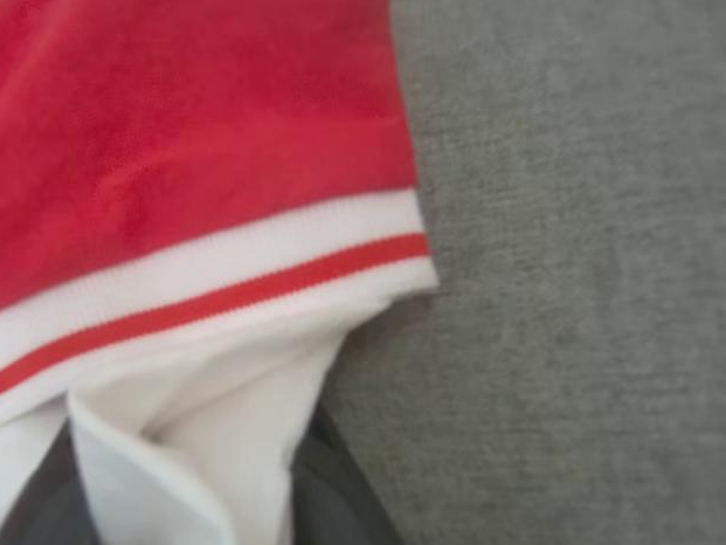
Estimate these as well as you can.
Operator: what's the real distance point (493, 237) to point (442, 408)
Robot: Approx. 0.03m.
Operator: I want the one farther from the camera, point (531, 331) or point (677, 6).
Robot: Point (677, 6).
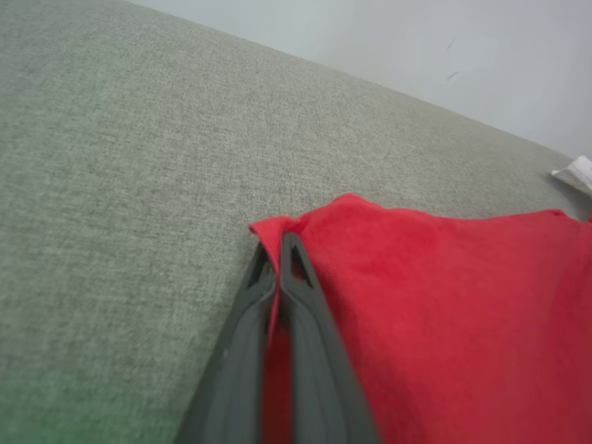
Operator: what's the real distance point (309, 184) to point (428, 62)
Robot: Approx. 0.42m.
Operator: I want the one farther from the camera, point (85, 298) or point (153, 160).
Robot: Point (153, 160).
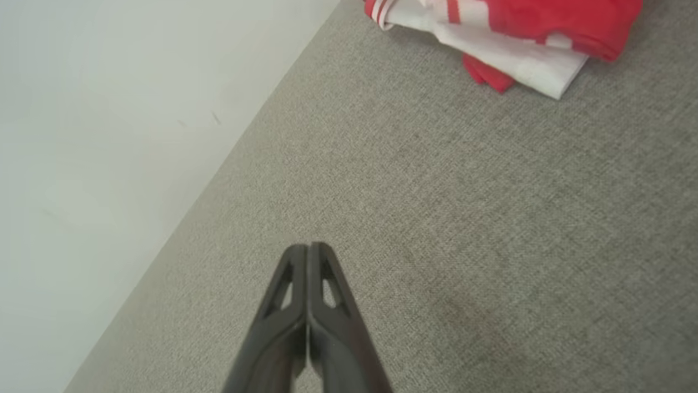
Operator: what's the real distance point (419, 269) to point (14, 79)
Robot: Approx. 0.55m.
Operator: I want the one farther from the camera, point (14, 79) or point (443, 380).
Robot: Point (14, 79).
